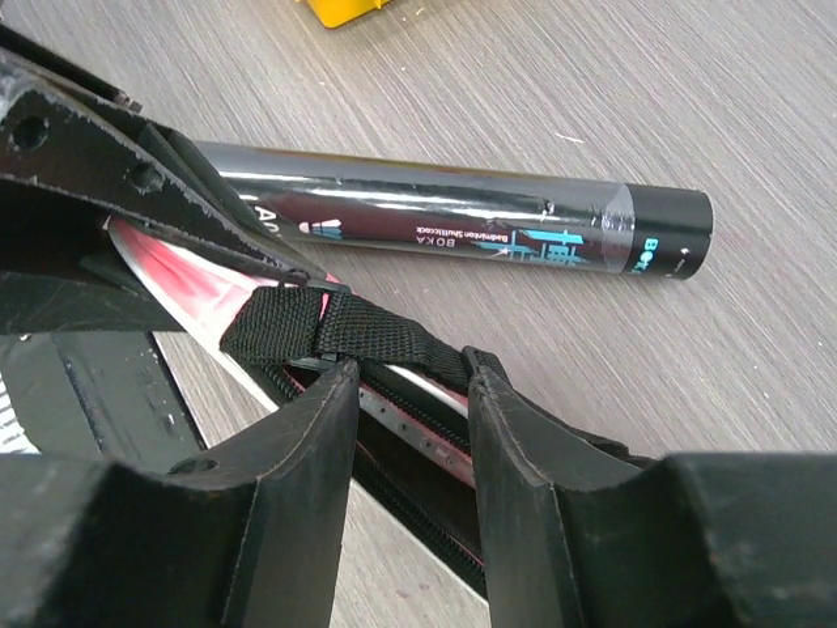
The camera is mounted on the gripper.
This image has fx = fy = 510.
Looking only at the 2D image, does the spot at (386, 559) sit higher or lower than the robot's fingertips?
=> In the 2D image, the spot at (386, 559) appears lower than the robot's fingertips.
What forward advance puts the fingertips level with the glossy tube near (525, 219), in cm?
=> About 19.1 cm along the axis.
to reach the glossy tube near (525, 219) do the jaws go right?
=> Yes.
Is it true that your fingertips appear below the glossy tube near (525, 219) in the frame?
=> Yes.
